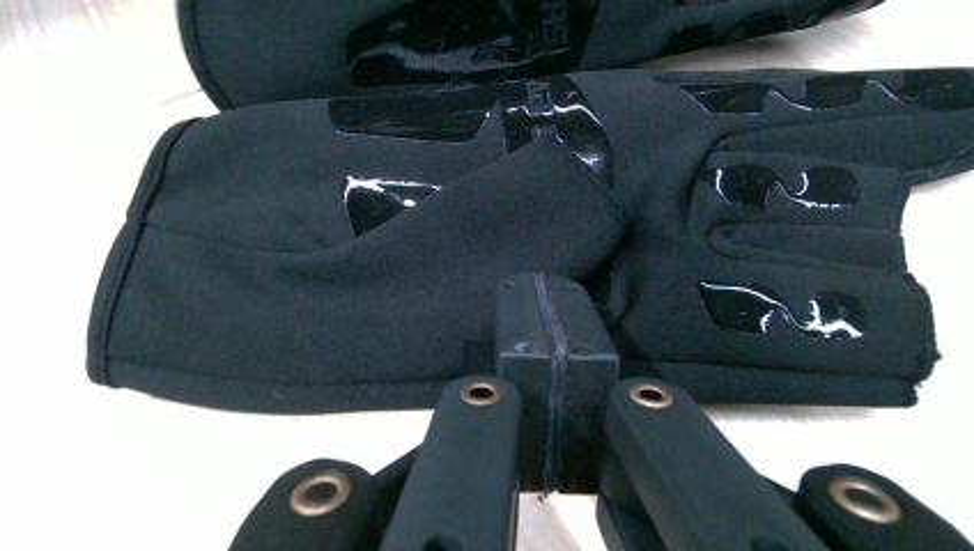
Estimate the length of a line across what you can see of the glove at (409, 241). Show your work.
True size ≈ 17.7 cm
Edges: (114, 244), (898, 237)
Size in the image = √((898 − 114)² + (244 − 237)²) = 784 px
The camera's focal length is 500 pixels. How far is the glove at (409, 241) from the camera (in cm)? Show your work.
Depth = focal length × true size / size in the image = 500 × 17.7 / 784 = 11.3 cm
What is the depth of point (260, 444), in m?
0.118
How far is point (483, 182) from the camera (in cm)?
11.1
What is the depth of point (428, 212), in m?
0.110
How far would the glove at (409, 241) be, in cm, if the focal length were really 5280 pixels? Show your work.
Depth = focal length × true size / size in the image = 5280 × 17.7 / 784 = 119.2 cm
